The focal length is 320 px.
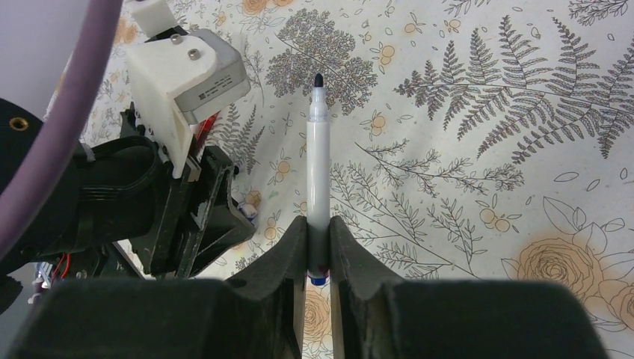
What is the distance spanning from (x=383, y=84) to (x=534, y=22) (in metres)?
0.107

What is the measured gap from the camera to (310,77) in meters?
0.297

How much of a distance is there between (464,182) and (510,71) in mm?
81

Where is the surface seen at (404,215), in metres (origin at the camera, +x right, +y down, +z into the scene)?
(0.061, 0.023, 0.237)

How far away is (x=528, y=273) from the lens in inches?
7.66

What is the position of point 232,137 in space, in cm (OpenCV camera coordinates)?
(-9.0, -4.6, 33.2)

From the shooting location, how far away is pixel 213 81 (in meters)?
0.162

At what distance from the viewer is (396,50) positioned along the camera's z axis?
260 mm

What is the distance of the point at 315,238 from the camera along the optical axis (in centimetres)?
12.9

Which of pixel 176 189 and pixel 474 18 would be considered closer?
pixel 176 189

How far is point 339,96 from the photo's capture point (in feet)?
0.916

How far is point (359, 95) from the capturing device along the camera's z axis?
27.0cm

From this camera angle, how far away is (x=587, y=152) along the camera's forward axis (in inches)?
7.49

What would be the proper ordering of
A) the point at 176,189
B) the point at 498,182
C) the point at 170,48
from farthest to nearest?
the point at 498,182 > the point at 176,189 > the point at 170,48

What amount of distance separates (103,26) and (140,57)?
0.078 meters

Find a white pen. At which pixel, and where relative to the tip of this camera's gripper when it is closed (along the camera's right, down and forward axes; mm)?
(318, 161), offset (0, -27, -21)

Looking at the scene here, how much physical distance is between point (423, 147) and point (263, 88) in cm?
17.2

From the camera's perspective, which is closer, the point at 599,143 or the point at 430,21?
the point at 599,143
